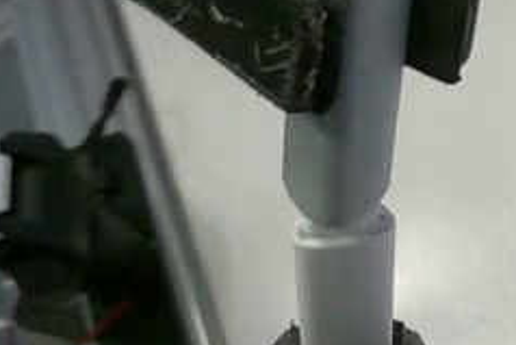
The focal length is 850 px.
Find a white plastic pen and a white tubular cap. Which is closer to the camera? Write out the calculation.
White plastic pen: pixel (341, 283), depth ≈ 11.2 cm
White tubular cap: pixel (350, 87), depth ≈ 9.1 cm
Comparison: 9.1 < 11.2
Closer: white tubular cap
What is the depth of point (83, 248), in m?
0.528
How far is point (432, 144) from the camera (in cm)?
56.8
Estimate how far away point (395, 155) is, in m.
0.575
